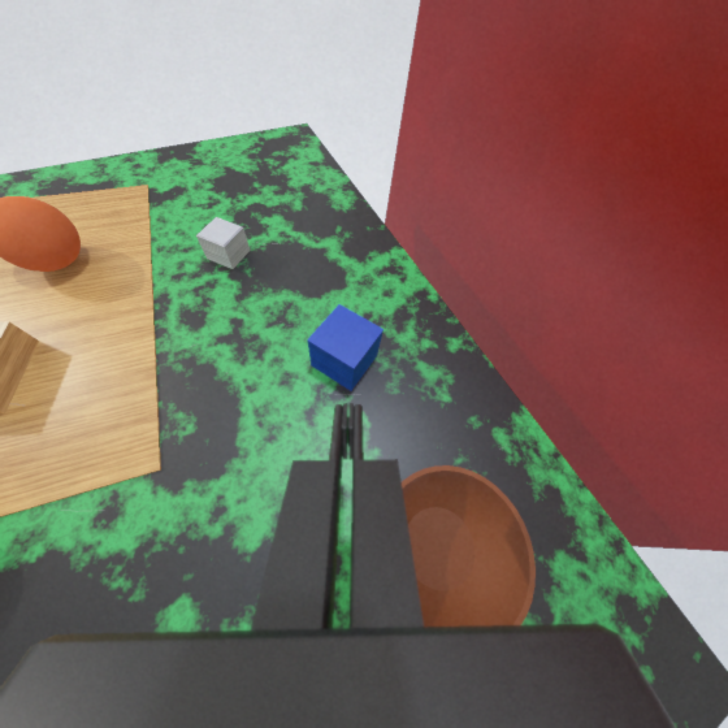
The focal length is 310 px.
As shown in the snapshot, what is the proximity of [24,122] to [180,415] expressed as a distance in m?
2.488

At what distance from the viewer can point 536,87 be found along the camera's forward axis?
306mm

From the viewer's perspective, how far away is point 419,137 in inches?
18.71

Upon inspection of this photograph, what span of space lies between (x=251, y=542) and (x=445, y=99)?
20.92 inches

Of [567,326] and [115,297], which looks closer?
[115,297]

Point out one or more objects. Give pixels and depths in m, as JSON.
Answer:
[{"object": "bowl", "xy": [467, 550], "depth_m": 0.198}, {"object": "cube", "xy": [345, 346], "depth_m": 0.220}, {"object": "block", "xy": [224, 242], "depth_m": 0.271}, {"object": "ball", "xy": [37, 234], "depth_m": 0.238}]

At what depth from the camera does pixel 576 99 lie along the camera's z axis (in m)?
0.280

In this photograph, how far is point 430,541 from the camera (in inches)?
7.82

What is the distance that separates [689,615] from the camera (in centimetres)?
83.7

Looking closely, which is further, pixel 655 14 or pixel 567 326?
pixel 567 326

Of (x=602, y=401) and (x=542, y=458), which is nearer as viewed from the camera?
(x=542, y=458)

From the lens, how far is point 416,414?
0.795 ft

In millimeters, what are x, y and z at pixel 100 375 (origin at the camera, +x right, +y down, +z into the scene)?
(-197, 8, 235)

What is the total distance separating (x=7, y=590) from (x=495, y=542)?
28.0 cm

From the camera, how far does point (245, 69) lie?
2.085 metres

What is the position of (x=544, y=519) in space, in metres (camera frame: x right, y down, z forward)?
(0.123, 0.106, 0.214)

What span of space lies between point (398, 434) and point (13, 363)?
0.281 meters

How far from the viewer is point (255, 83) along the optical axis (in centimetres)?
200.5
